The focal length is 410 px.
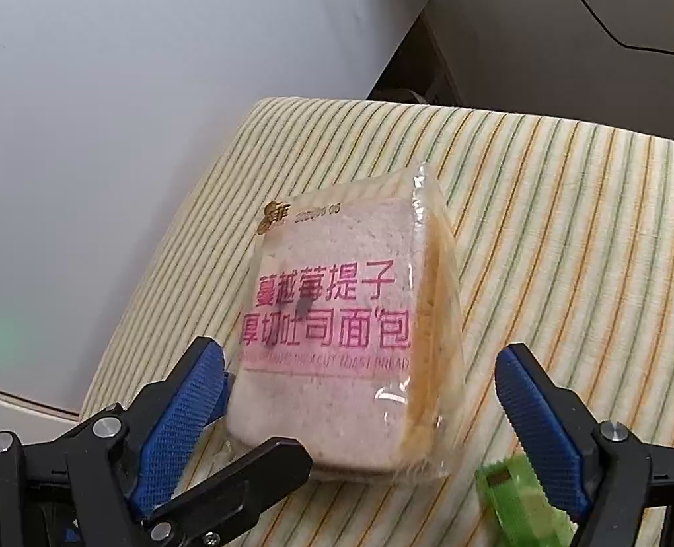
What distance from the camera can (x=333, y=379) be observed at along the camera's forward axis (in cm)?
12.5

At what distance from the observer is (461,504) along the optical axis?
0.397 ft

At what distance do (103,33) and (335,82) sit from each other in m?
0.24

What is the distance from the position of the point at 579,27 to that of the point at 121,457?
0.52 metres

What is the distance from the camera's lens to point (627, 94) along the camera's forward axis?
371 mm

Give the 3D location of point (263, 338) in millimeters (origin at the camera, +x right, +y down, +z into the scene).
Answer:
(-27, 24, 148)

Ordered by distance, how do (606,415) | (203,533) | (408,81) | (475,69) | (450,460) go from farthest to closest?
(408,81)
(475,69)
(450,460)
(606,415)
(203,533)

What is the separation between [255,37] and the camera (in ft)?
0.95

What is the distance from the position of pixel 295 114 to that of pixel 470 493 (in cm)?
22.8

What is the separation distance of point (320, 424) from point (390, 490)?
0.04 meters

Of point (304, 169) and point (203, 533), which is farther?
point (304, 169)

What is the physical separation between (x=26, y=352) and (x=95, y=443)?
9.21 inches

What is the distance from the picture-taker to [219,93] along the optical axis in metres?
0.29

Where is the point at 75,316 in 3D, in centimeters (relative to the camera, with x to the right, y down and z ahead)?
(-18.9, 3.5, 25.1)

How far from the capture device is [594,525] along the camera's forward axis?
0.05 meters

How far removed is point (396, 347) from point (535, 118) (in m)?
0.13

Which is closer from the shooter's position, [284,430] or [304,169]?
[284,430]

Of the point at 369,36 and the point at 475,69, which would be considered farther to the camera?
the point at 475,69

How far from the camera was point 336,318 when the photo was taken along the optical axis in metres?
0.13

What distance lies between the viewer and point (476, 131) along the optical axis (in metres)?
0.17

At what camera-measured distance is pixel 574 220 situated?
0.451 ft

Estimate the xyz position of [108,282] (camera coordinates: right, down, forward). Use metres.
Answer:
(-0.168, 0.010, 0.266)

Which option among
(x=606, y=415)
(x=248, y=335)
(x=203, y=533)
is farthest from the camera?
(x=248, y=335)
